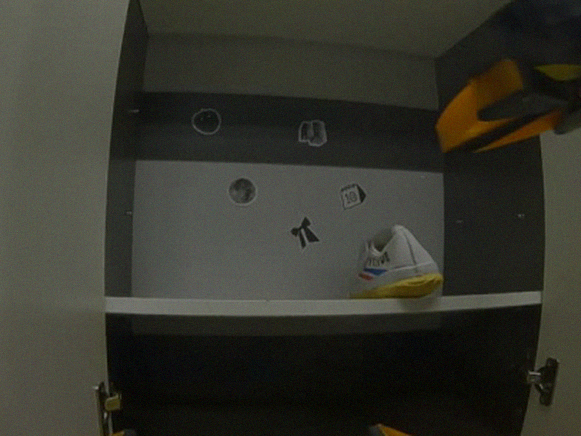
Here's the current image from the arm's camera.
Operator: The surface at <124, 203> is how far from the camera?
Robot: 20.8 inches
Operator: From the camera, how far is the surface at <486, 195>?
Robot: 22.9 inches
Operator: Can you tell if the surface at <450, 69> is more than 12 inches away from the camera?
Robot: yes
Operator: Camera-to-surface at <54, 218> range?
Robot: 10.0 inches
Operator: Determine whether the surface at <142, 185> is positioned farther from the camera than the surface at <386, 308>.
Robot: yes
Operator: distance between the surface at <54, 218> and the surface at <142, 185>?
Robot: 15.8 inches
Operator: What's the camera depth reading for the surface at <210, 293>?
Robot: 25.7 inches
